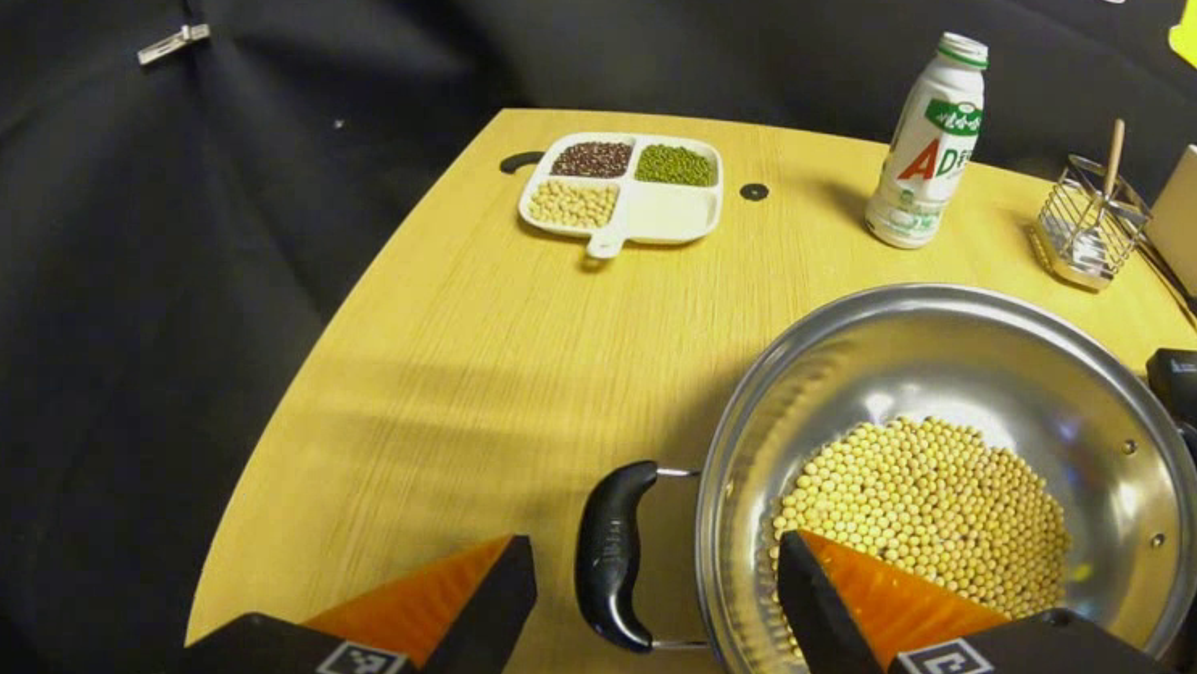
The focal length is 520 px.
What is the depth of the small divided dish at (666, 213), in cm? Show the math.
Actual span ≈ 16.4 cm
Opposite edges: (521, 195), (720, 195)
Apparent span = 720 − 521 = 199 px
Depth = focal length × actual span ÷ apparent span = 520 × 16.4 ÷ 199 = 42.9 cm
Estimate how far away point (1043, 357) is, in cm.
23.8
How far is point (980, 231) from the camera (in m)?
0.430
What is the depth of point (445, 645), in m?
0.081
